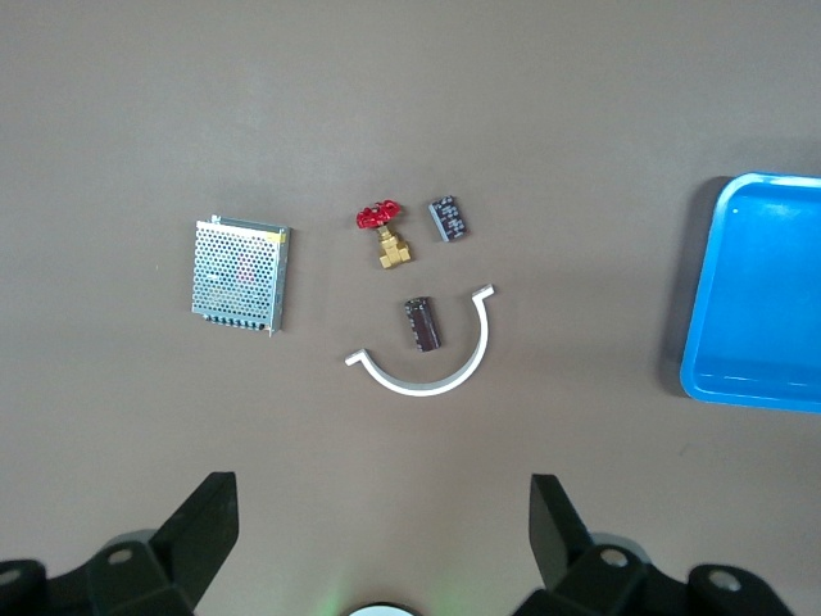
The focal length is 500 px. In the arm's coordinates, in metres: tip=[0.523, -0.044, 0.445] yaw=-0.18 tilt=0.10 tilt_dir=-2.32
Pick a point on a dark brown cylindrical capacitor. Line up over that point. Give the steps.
Dark brown cylindrical capacitor: at (417, 308)
Spot straight below the gripper: (425, 303)
Error right in the picture ≈ -0.009 m
Error up in the picture ≈ -0.005 m
Picture right, in the arm's axes = (cos(yaw), sin(yaw)) = (cos(-0.18), sin(-0.18)) = (0.984, -0.179)
Picture up, in the arm's axes = (-sin(yaw), cos(yaw)) = (0.179, 0.984)
Move = error right * picture right + error up * picture up = -0.009 * (0.984, -0.179) + (-0.005) * (0.179, 0.984) = (-0.010, -0.003) m
Goal = tip + move = (0.523, -0.044) + (-0.010, -0.003) = (0.513, -0.047) m
Length of the move = sqrt((-0.010)^2 + (-0.003)^2) = 0.010 m
Lined up before moving (within 0.02 m)? 0.010 < 0.02, so yes
